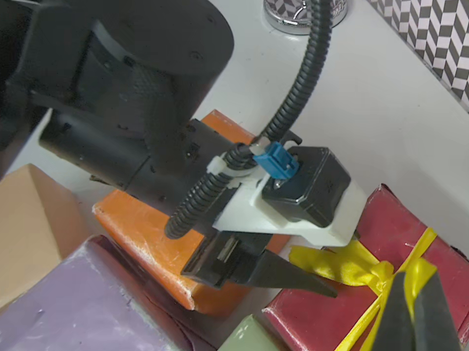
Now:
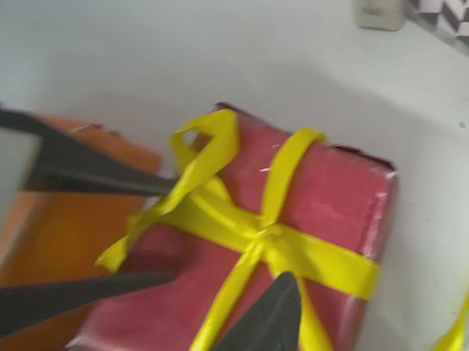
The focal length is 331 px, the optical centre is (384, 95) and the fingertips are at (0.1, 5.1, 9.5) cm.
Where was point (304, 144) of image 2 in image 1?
[433, 237]
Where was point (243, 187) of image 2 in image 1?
[387, 250]
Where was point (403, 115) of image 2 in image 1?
out of view
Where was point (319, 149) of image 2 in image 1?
[442, 244]
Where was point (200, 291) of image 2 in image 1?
[347, 312]
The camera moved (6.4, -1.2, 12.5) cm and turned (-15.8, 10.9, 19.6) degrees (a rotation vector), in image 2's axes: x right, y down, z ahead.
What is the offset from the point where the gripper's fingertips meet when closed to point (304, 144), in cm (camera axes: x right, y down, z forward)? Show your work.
Same point in image 1: (433, 237)
Lens distortion: small
Corrected for the turn = (433, 237) rotated by (15.8, -10.9, -19.6) degrees = (395, 126)
Parallax in x = 395 - 304 = 91 px
Pixels from centre = 395 - 384 = 11 px
Depth = (focal length * move right - pixels from centre * move ahead) / parallax = (331 * 6.4 - 11 * 12.5) / 91 = (2118.4 - 137.5) / 91 = 1980.9 / 91 = 21.8 cm
Right of the camera ~ -5.3 cm
Down from the camera ~ 3.0 cm
From the fingertips = (right, down, depth) - fingertips = (-5.3, 3.0, 21.8) - (0.1, 5.1, 9.5) = (-5.4, -2.1, 12.3) cm
Between the fingers? no
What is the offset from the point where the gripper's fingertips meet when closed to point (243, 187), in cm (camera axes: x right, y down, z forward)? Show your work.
Same point in image 1: (387, 250)
Lens distortion: small
Corrected for the turn = (387, 250) rotated by (15.8, -10.9, -19.6) degrees = (360, 152)
Parallax in x = 360 - 243 = 117 px
Pixels from centre = 360 - 384 = -24 px
Depth = (focal length * move right - pixels from centre * move ahead) / parallax = (331 * 6.4 - (-24) * 12.5) / 117 = (2118.4 - (-300)) / 117 = 2418.4 / 117 = 20.7 cm
Right of the camera ~ -8.8 cm
Down from the camera ~ 5.4 cm
From the fingertips = (right, down, depth) - fingertips = (-8.8, 5.4, 20.7) - (0.1, 5.1, 9.5) = (-8.9, 0.3, 11.2) cm
Between the fingers? no
